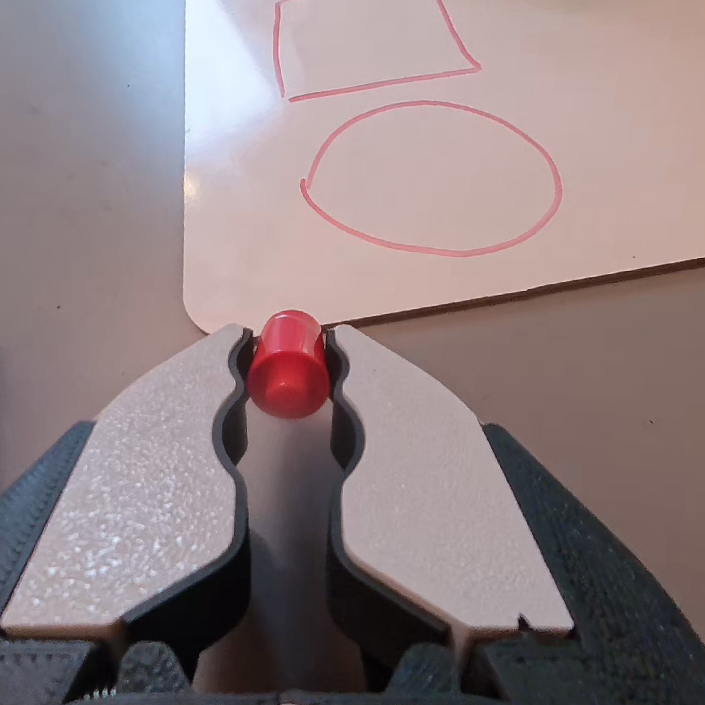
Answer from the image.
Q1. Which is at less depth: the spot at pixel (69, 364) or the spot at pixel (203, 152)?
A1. the spot at pixel (69, 364)

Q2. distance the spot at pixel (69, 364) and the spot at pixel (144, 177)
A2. around 8.4 cm

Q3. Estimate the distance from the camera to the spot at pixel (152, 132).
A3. around 22.3 cm

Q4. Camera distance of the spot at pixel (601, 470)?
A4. around 14.8 cm

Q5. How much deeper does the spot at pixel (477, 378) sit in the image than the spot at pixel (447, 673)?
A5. around 10.3 cm

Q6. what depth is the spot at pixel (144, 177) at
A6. around 21.3 cm

